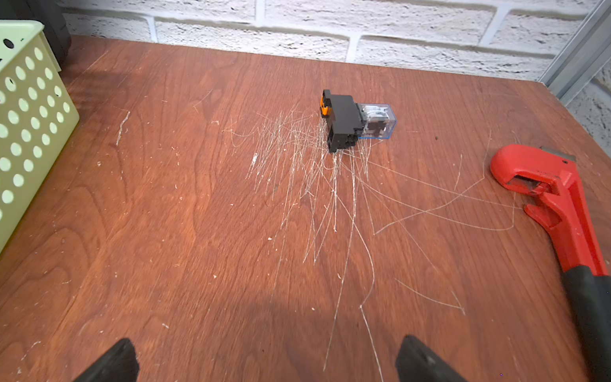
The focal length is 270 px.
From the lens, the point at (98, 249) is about 168 millimetres away.
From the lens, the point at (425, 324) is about 171 millimetres away.
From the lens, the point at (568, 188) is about 248 millimetres away.
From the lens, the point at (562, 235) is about 229 millimetres away.
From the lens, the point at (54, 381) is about 122 millimetres away.
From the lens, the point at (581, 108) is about 398 millimetres away.
